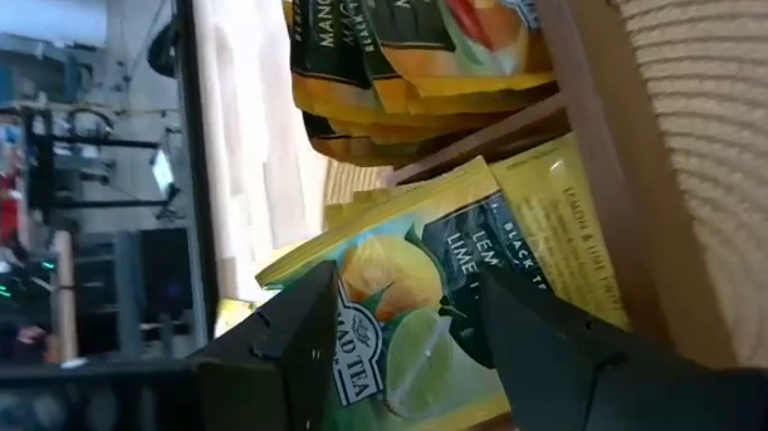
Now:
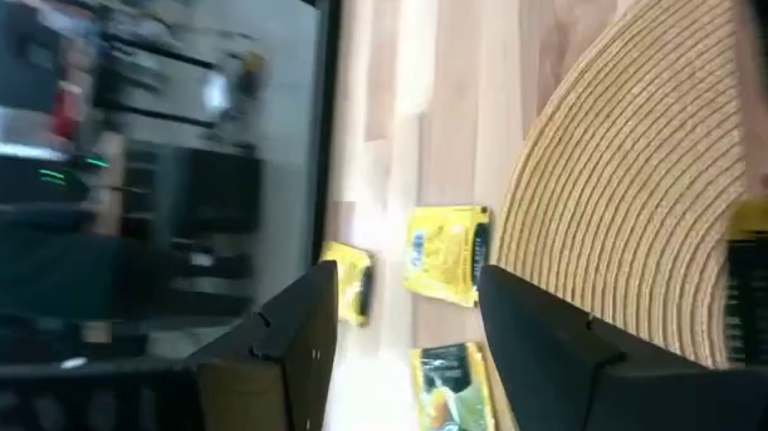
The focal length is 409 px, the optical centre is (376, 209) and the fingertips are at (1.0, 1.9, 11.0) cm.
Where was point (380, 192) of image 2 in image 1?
[248, 244]
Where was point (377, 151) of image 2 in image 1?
[241, 204]
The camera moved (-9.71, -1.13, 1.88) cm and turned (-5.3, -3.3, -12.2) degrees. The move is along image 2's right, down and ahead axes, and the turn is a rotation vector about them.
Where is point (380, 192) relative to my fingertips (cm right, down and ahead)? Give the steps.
In image 1: (248, 244)
Lens distortion: small
With the camera's turn undone = (248, 244) rotated by (5.3, 3.3, 12.2) degrees = (273, 181)
Parallax in x = 273 − 380 = -107 px
Pixels from centre = 273 − 376 = -103 px
Depth = (focal length × move right − pixels from centre × move ahead) / parallax = (409 × (-9.71) − (-103) × 1.88) / (-107) = (-3971.39 − (-193.64)) / (-107) = -3777.75 / (-107) = 35.3 cm
Right of the camera = (x − centre x) × depth / focal length = (380 − 376) × 35.3 / 409 = 0.3 cm
Down from the camera = (y − centre y) × depth / focal length = (192 − 209) × 35.3 / 409 = -1.5 cm
From the fingertips = (right, down, depth) − fingertips = (0.3, -1.5, 35.3) − (1.0, 1.9, 11.0) = (-0.7, -3.4, 24.3) cm
Between the fingers? no
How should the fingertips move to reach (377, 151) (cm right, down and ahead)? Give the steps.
In image 1: (241, 204)
Lens distortion: small
With the camera's turn undone = (241, 204) rotated by (5.3, 3.3, 12.2) degrees = (274, 141)
Parallax in x = 274 − 377 = -103 px
Pixels from centre = 274 − 376 = -102 px
Depth = (focal length × move right − pixels from centre × move ahead) / parallax = (409 × (-9.71) − (-102) × 1.88) / (-103) = (-3971.39 − (-191.76)) / (-103) = -3779.63 / (-103) = 36.7 cm
Right of the camera = (x − centre x) × depth / focal length = (377 − 376) × 36.7 / 409 = 0.1 cm
Down from the camera = (y − centre y) × depth / focal length = (151 − 209) × 36.7 / 409 = -5.2 cm
From the fingertips = (right, down, depth) − fingertips = (0.1, -5.2, 36.7) − (1.0, 1.9, 11.0) = (-0.9, -7.1, 25.7) cm
Between the fingers? no
